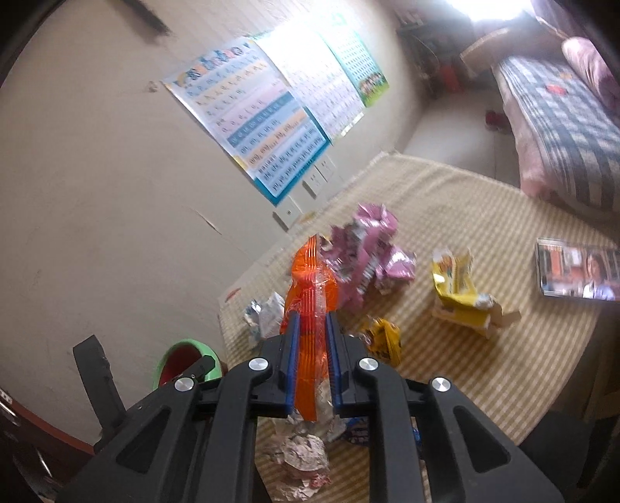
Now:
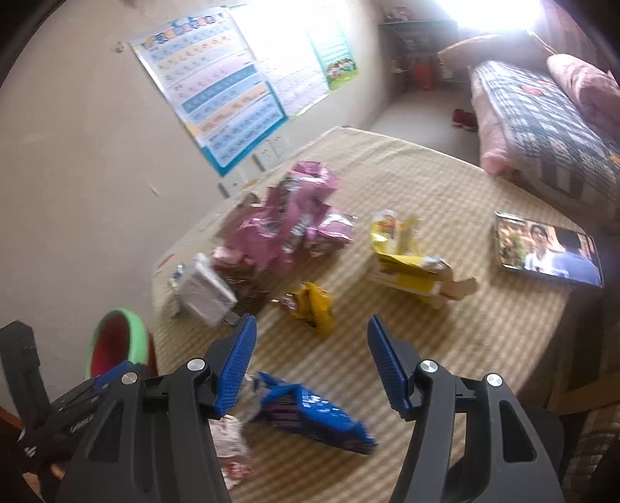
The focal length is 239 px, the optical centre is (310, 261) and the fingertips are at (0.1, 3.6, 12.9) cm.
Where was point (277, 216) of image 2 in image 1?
[348, 260]
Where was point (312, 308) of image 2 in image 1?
[387, 343]
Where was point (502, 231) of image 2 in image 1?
[543, 258]
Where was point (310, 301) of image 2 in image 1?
[386, 338]
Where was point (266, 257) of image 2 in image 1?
[341, 299]
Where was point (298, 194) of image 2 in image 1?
[366, 240]
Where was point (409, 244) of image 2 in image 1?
[464, 280]
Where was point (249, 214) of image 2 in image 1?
[321, 257]
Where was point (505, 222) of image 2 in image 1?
[545, 249]
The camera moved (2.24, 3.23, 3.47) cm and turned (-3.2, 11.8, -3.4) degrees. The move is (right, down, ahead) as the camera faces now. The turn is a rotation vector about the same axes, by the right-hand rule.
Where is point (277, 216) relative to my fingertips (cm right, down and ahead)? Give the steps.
In image 1: (348, 260)
Lens distortion: small
Corrected for the turn = (348, 260) rotated by (3.2, -11.8, 3.4) degrees = (299, 247)
Parallax in y = 247 − 216 = 31 px
Pixels from centre = 247 − 261 = -14 px
Depth = (focal length × move down − pixels from centre × move ahead) / parallax = (239 × 3.23 − (-14) × 3.47) / 31 = (771.97 − (-48.58)) / 31 = 820.55 / 31 = 26.5 cm
Right of the camera = (x − centre x) × depth / focal length = (277 − 310) × 26.5 / 239 = -3.7 cm
Down from the camera = (y − centre y) × depth / focal length = (216 − 261) × 26.5 / 239 = -5.0 cm
From the fingertips = (right, down, depth) − fingertips = (-3.7, -5.0, 26.5) − (0.1, 3.6, 12.9) = (-3.8, -8.6, 13.6) cm
Between the fingers? no
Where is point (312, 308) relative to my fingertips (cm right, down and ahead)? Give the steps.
In image 1: (387, 343)
Lens distortion: too large to triangulate
Depth ≈ 20.5 cm
Right of the camera = (x − centre x) × depth / focal length = (312 − 310) × 20.5 / 239 = 0.2 cm
Down from the camera = (y − centre y) × depth / focal length = (308 − 261) × 20.5 / 239 = 4.0 cm
From the fingertips = (right, down, depth) − fingertips = (0.2, 4.0, 20.5) − (0.1, 3.6, 12.9) = (0.1, 0.4, 7.6) cm
Between the fingers? no
